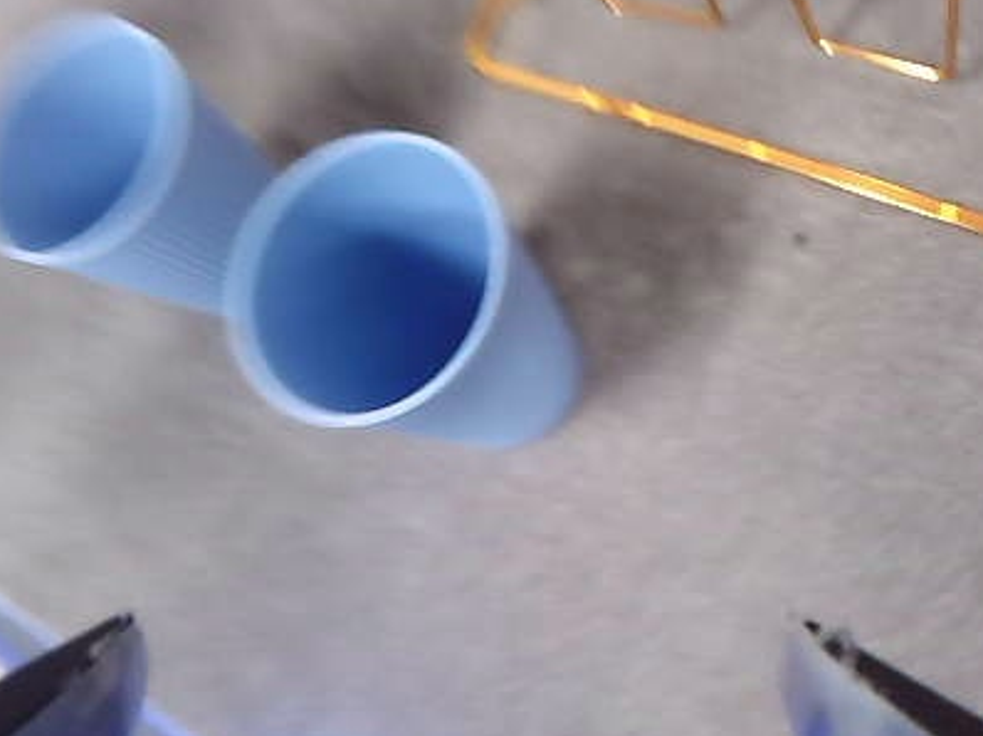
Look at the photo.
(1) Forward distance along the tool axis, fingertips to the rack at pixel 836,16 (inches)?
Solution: 11.2 in
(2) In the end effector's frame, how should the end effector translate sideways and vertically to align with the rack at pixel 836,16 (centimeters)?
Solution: 11.9 cm right, 6.7 cm up
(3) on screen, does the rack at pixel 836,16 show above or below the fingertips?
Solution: above
